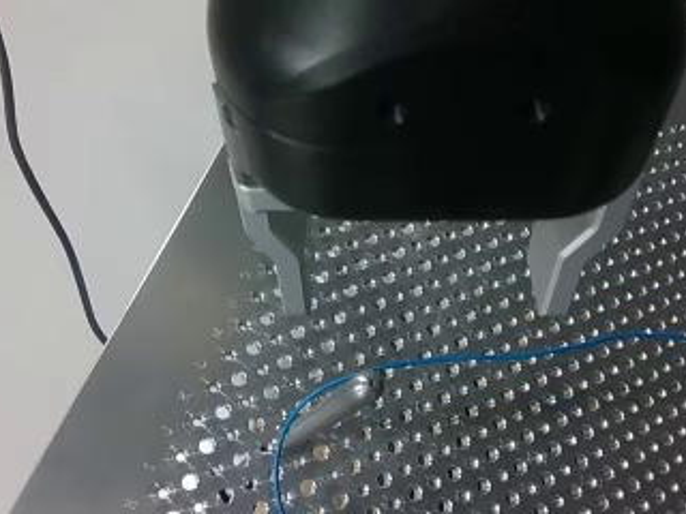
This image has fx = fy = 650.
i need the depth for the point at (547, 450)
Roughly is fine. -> about 40 cm
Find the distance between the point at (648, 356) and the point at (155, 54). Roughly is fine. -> about 40 cm
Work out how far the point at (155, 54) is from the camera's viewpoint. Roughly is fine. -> about 45 cm
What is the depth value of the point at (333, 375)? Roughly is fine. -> about 38 cm
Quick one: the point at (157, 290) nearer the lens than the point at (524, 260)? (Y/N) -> Y
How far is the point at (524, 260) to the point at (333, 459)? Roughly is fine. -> about 19 cm
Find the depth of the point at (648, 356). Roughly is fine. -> about 45 cm
